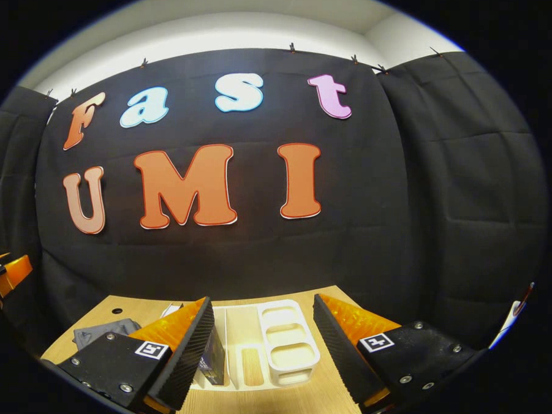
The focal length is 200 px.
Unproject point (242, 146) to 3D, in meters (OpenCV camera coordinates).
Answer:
(-0.112, -0.243, 0.657)

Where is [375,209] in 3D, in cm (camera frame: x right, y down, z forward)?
(44.8, 0.9, 80.4)

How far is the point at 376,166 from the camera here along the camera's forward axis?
793mm

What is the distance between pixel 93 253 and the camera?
1.932 ft

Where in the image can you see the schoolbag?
(103,330)

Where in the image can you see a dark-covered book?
(215,362)

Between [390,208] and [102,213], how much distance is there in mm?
1284

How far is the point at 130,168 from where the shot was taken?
1.942 ft

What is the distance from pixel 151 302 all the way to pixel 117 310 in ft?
0.624

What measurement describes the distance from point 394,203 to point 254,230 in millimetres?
672

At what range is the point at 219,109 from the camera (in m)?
0.643

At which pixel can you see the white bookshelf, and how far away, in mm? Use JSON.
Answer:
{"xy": [287, 343], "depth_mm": 322}

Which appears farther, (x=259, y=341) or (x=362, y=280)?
(x=362, y=280)

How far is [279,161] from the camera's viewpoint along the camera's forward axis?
0.697m

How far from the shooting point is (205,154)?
627 mm

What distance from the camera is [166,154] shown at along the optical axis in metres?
0.603

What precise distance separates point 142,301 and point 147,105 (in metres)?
1.031

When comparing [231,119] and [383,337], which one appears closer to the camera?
[383,337]

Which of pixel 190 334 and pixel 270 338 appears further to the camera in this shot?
pixel 270 338

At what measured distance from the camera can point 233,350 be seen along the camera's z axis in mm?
415
